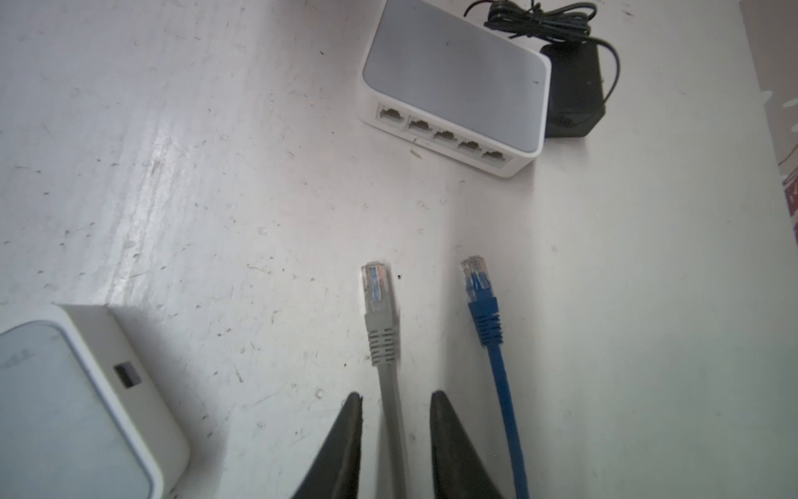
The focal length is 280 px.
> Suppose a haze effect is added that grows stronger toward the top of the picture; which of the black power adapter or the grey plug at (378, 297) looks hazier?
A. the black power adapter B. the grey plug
A. the black power adapter
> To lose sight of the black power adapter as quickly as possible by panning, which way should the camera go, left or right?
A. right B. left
B. left
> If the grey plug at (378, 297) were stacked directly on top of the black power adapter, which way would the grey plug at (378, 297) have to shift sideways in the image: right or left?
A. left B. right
B. right
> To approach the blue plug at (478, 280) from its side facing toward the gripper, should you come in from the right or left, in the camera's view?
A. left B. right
A. left
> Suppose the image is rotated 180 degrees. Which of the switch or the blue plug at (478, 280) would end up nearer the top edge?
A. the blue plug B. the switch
A. the blue plug
